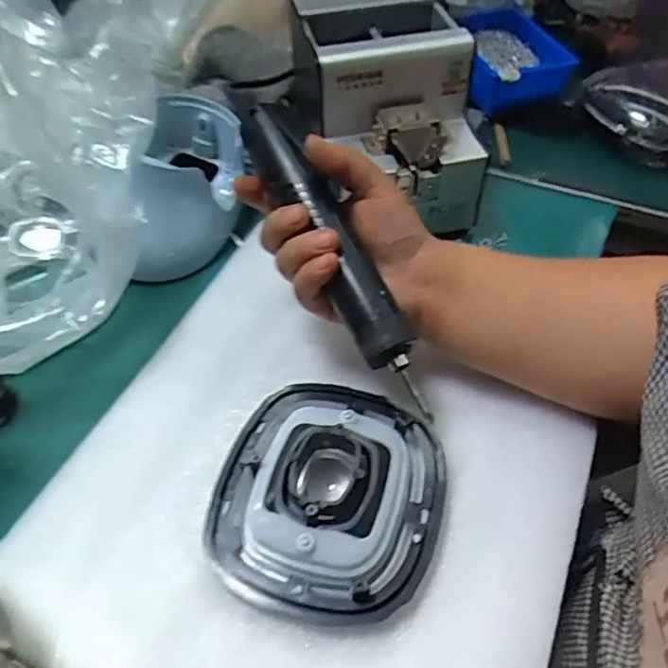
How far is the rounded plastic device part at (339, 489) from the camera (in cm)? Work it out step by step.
Opposite edges: (209, 504), (445, 504)
True span across the line of sight ~ 13.9 cm
Span in the image = 445 - 209 = 236 px
Focal length ~ 590 px
Depth = focal length * true span / span in the image = 590 * 13.9 / 236 = 34.8 cm
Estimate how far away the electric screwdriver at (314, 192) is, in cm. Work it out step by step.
Opposite edges: (230, 86), (431, 420)
True span across the line of sight ~ 24.2 cm
Span in the image = sqrt((431 - 230)**2 + (420 - 86)**2) = 390 px
Depth = focal length * true span / span in the image = 590 * 24.2 / 390 = 36.6 cm
